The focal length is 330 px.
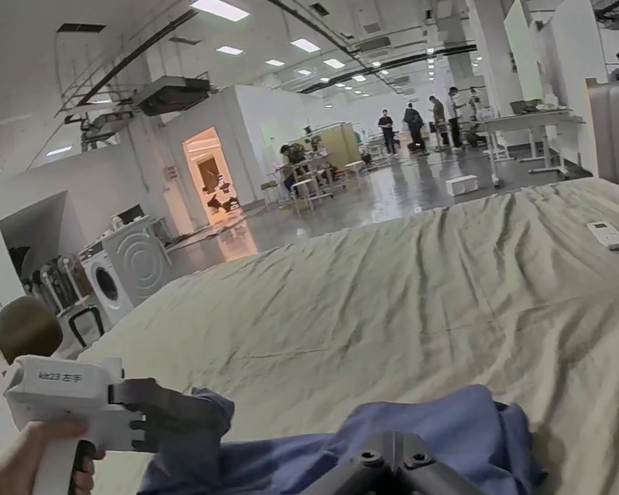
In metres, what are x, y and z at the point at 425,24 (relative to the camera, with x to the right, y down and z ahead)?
(2.389, -5.509, 6.655)

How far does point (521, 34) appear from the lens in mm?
3036

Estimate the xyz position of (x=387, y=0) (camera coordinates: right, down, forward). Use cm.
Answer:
(145.6, -616.1, 672.2)

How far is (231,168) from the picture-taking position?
25.324ft

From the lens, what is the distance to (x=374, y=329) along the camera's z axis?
1.787ft

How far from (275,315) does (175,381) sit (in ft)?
0.88

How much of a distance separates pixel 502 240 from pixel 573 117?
10.203 ft

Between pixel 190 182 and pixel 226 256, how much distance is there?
423.0cm

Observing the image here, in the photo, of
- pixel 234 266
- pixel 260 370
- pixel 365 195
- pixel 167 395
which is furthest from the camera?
pixel 365 195

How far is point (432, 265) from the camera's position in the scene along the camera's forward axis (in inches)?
27.38

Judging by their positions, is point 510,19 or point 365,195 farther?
point 365,195

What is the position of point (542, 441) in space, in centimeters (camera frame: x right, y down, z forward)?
(21.8, 18.8, 22.8)

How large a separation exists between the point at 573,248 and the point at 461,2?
7.86m

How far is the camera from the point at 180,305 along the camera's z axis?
113.6cm

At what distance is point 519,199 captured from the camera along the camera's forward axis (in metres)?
0.94

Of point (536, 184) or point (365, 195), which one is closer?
point (536, 184)

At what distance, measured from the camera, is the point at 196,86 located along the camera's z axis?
7.01 meters

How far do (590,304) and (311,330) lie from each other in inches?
19.27

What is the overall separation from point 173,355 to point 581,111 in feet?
11.91

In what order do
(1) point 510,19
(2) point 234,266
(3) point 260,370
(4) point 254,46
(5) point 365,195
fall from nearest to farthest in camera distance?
(3) point 260,370
(2) point 234,266
(1) point 510,19
(5) point 365,195
(4) point 254,46

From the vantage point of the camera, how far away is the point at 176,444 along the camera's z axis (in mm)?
305

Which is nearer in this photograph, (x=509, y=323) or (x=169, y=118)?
(x=509, y=323)

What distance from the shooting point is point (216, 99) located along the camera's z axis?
7306 mm
